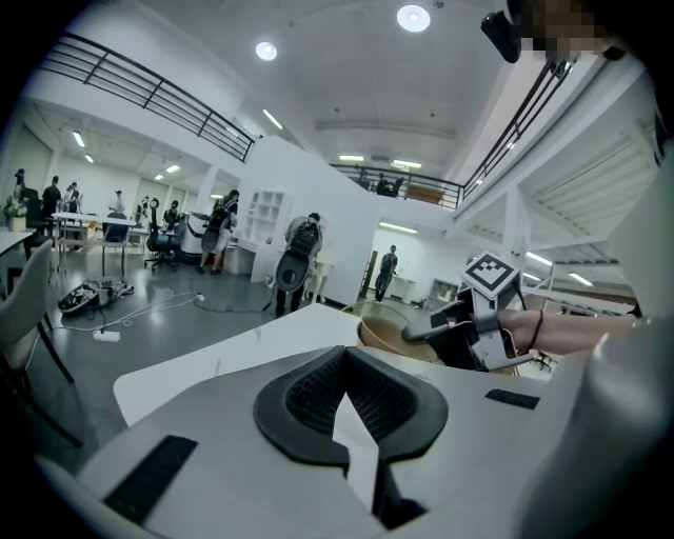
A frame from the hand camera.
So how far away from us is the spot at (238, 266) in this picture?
2.99 m.
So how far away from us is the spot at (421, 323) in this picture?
0.22 m.
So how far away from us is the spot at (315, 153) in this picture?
6.20 m.
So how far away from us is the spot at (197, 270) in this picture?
2.32 m.
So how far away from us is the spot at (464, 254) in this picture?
4.43 m.
